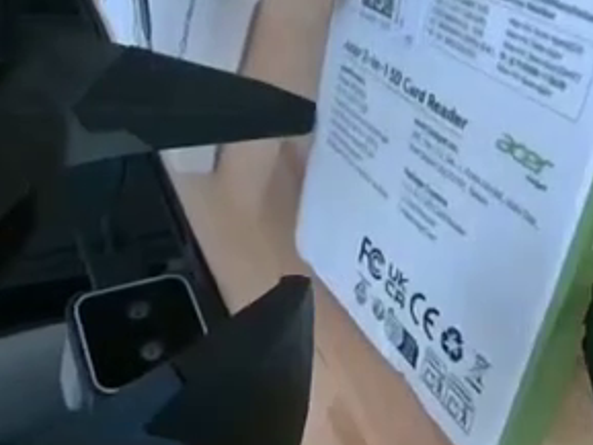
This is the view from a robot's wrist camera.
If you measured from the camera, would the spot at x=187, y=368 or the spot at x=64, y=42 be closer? spot at x=187, y=368
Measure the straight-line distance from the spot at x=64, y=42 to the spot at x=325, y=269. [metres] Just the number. 0.080
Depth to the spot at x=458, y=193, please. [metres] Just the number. 0.110
